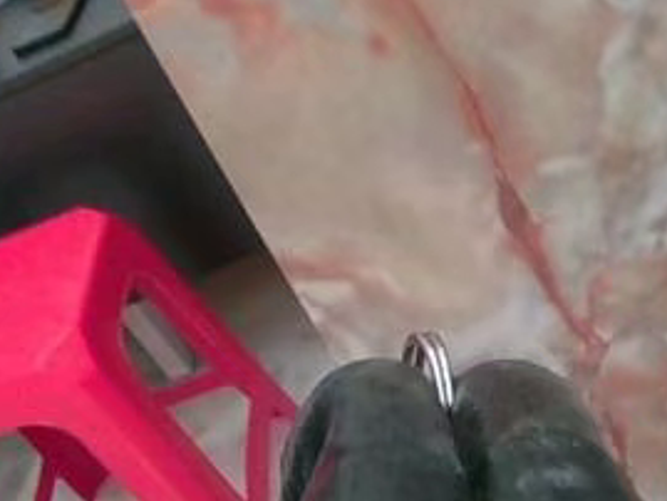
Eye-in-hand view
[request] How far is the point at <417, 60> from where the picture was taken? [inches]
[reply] 21.4 in.
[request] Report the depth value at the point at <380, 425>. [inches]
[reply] 3.2 in.
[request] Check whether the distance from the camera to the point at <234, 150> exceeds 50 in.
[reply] No.
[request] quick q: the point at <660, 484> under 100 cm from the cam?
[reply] Yes.
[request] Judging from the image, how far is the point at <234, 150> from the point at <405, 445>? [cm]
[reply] 49.7 cm.
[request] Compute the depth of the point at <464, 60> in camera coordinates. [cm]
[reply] 54.5 cm.
